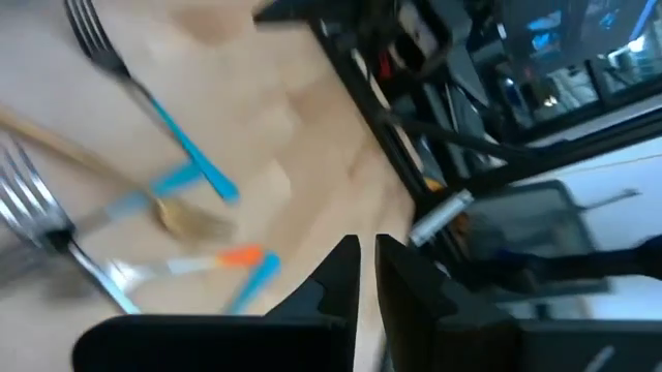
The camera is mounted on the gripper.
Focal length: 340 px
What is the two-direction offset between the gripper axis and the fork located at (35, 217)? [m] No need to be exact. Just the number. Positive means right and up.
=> -0.19, -0.03
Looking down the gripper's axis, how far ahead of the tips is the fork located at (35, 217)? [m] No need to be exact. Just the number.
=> 0.08
